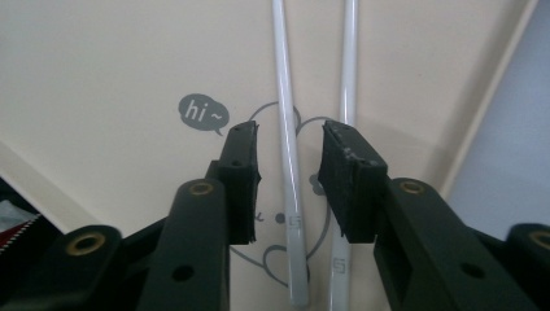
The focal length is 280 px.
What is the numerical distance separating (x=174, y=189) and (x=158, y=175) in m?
0.012

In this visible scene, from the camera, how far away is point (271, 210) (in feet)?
0.400

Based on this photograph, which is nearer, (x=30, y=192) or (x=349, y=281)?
(x=349, y=281)

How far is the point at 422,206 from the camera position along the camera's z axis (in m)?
0.067

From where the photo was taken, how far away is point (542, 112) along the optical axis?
105 millimetres

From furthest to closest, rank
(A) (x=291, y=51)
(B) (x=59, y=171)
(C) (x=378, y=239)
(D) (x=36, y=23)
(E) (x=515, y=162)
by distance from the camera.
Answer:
(D) (x=36, y=23)
(B) (x=59, y=171)
(A) (x=291, y=51)
(E) (x=515, y=162)
(C) (x=378, y=239)

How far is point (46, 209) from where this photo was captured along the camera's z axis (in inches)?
5.81

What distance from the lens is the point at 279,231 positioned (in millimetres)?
121

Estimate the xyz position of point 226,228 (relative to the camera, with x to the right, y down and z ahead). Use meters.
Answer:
(-0.011, 0.017, 0.064)

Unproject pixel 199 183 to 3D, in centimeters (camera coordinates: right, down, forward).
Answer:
(-2.0, 0.8, 7.6)

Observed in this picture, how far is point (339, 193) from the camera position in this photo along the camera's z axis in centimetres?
8.7

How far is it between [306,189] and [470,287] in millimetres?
76

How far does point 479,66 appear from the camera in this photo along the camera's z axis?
0.364 ft

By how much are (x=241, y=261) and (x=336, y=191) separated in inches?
2.35

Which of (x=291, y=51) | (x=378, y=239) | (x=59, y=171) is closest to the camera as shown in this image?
(x=378, y=239)

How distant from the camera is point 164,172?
0.138 meters

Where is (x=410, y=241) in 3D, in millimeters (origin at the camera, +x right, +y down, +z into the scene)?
(29, 19, 60)

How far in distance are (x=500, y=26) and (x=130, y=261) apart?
0.499ft

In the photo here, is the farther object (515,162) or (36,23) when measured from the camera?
(36,23)

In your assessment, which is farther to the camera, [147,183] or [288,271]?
[147,183]

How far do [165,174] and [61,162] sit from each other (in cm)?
7.7

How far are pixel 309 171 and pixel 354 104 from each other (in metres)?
0.035

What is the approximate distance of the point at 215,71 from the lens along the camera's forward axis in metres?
0.145
